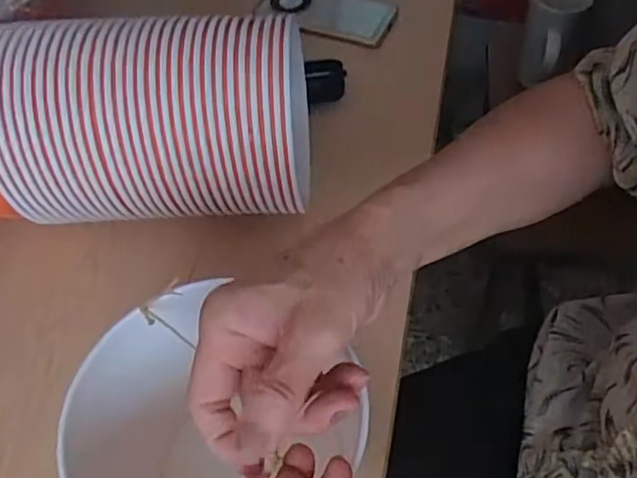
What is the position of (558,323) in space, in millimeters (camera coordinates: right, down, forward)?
(196, 69, 467)

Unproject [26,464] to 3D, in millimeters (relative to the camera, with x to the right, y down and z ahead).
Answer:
(-215, 168, 451)

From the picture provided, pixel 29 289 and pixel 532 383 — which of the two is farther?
pixel 29 289

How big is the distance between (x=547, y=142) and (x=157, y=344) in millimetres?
279

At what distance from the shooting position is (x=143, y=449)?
1.275 ft

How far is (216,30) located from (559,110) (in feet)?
0.893

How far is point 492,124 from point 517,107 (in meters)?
0.036

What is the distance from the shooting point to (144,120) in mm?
501

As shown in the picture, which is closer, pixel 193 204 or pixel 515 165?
pixel 515 165

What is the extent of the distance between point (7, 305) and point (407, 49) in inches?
24.44

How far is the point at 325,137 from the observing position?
40.04 inches

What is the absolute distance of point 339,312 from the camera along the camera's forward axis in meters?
0.273

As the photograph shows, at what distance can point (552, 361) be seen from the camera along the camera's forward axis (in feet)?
1.449

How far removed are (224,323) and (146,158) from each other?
0.267m

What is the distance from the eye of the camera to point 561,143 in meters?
0.376

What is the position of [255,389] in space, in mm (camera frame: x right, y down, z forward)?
(-27, 67, 263)

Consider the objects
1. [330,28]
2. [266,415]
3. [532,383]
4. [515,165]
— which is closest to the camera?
[266,415]

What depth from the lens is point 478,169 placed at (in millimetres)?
341

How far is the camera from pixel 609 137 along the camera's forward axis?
0.366m

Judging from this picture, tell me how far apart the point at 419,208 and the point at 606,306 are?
0.810 ft

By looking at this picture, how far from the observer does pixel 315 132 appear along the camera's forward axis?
1.000 m

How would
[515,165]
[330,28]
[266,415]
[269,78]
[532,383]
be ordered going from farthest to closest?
[330,28] → [269,78] → [532,383] → [515,165] → [266,415]

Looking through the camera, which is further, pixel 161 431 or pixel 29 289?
pixel 29 289
